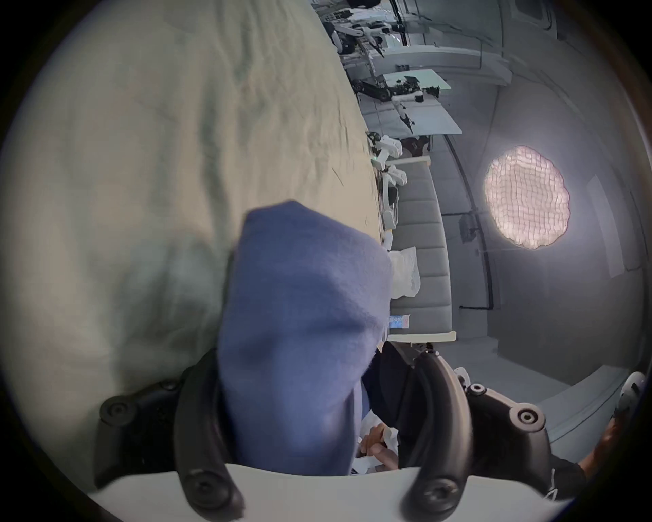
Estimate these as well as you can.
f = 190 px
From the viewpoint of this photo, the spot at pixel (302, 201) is 0.165 metres away.
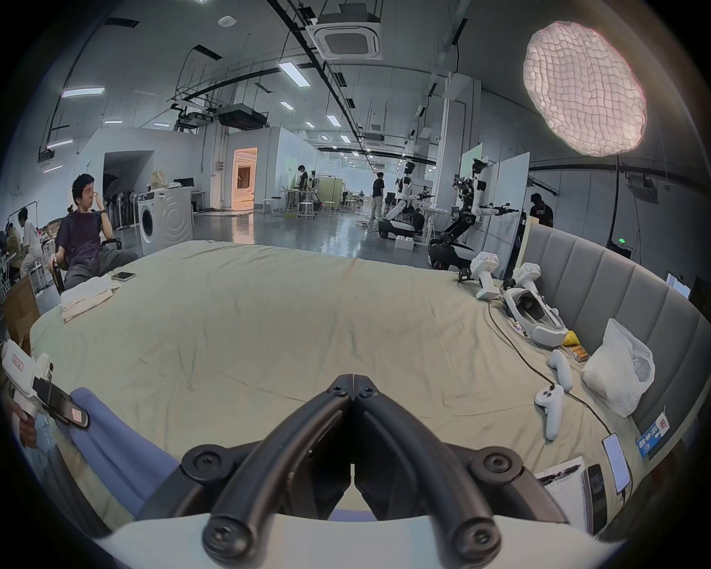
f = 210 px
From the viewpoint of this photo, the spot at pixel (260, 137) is 5.470 metres away.
